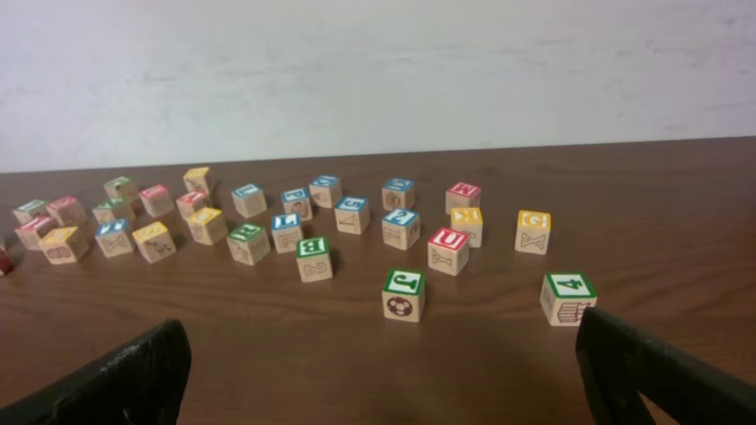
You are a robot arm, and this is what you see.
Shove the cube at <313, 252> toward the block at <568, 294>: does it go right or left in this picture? right
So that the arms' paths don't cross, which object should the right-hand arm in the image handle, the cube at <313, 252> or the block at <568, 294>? the block
